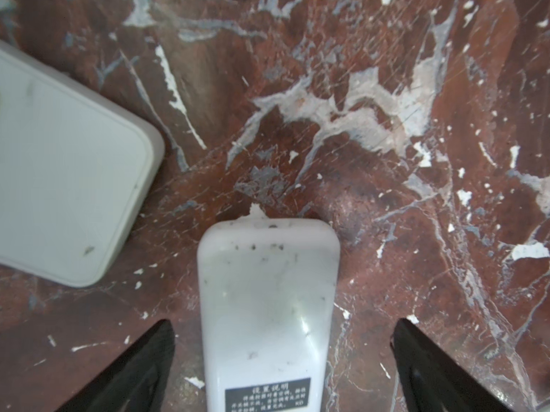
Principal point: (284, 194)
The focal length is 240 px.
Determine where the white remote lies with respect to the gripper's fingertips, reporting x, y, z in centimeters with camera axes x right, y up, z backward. (-0.6, 1.5, 0.3)
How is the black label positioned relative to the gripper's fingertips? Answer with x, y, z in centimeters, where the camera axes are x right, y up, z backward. (-0.6, -3.0, -1.1)
